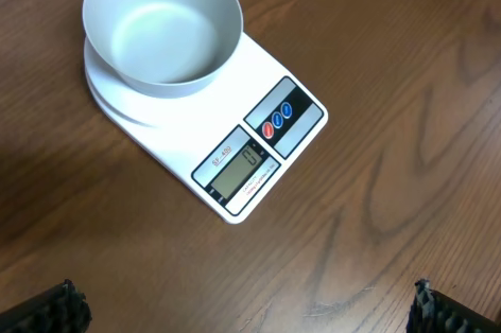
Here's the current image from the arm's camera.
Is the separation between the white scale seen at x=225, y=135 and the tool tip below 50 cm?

yes

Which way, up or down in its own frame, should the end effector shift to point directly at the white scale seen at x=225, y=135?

down

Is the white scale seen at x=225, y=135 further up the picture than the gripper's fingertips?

yes

